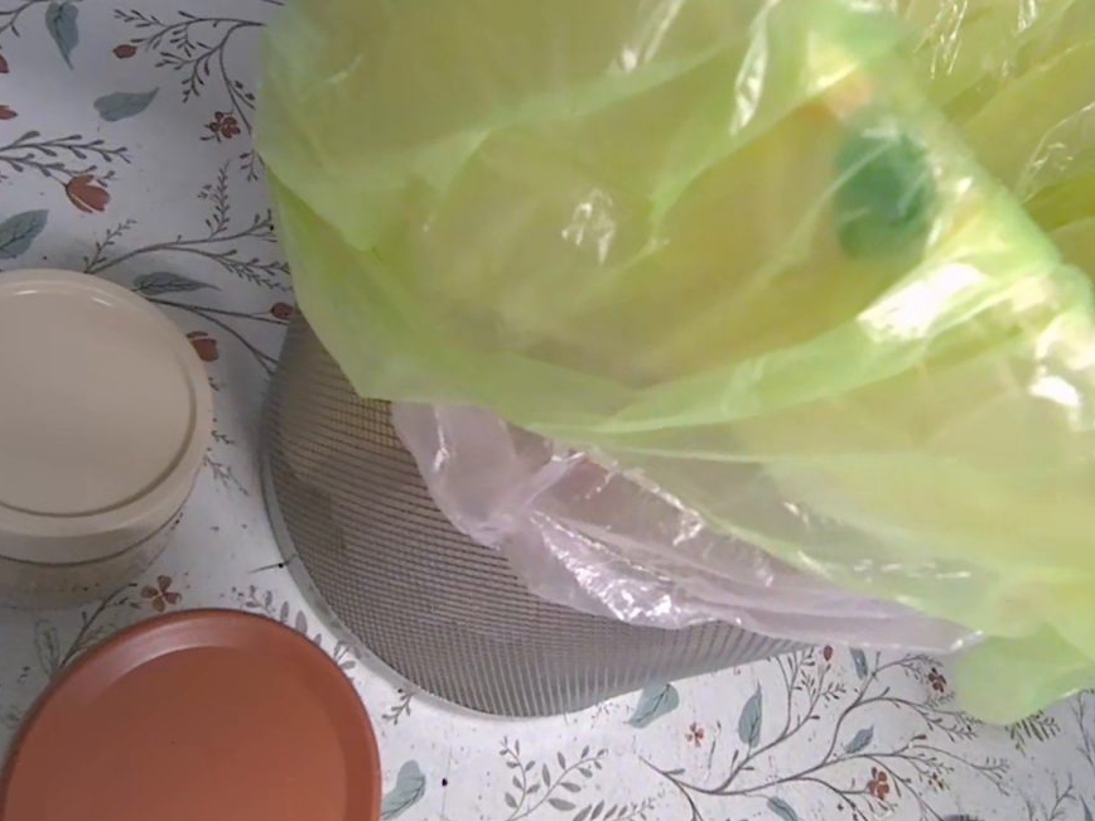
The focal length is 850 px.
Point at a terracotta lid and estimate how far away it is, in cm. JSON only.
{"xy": [188, 782], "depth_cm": 18.7}
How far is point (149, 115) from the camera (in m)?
0.373
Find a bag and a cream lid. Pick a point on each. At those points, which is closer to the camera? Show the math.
Bag: pixel (802, 157), depth: about 10.6 cm
Cream lid: pixel (46, 377), depth: about 23.8 cm
Comparison: 10.6 < 23.8
Answer: bag
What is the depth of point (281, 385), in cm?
30.8
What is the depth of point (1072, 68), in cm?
27.4
